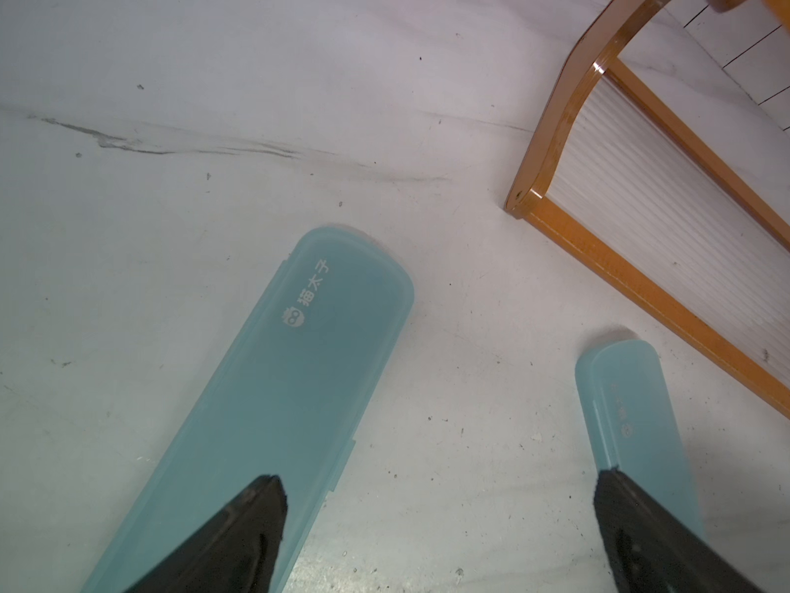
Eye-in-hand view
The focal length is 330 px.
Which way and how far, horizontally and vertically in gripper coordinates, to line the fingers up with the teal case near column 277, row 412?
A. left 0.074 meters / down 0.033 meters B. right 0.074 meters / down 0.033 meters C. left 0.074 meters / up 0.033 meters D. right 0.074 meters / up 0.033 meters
A
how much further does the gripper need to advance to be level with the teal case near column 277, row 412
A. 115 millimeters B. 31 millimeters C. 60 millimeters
C
